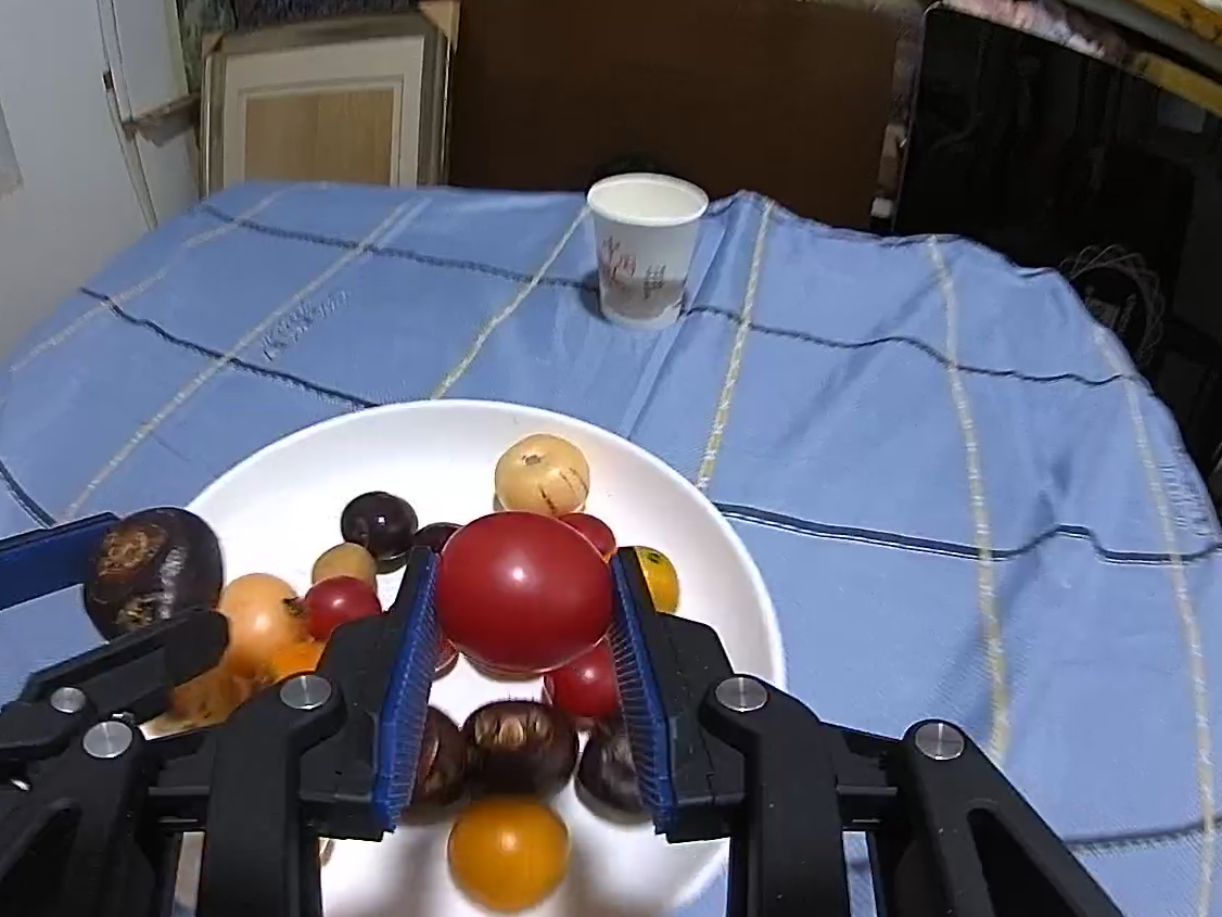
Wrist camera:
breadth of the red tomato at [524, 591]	1.2 in
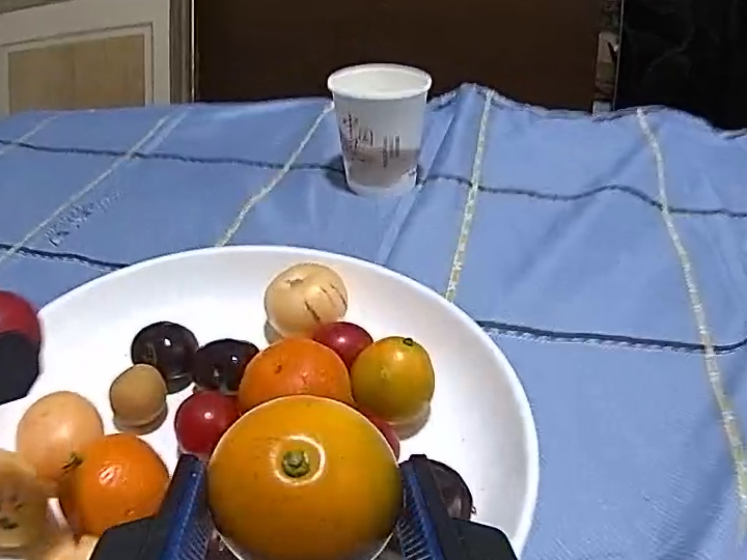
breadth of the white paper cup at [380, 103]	2.3 in
